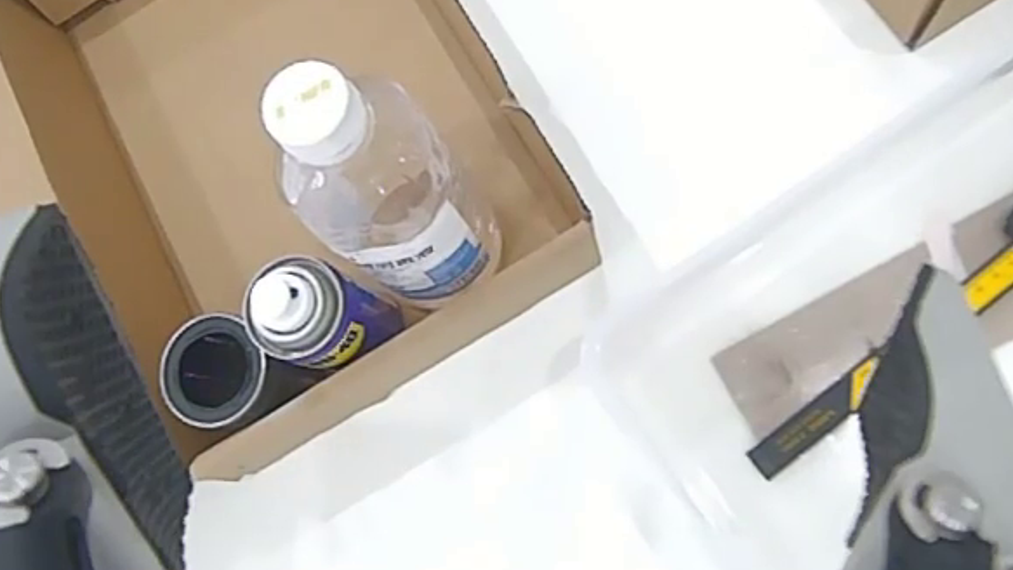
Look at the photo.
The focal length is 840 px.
How much is the width of the spray can at (311, 313)?
1.6 in
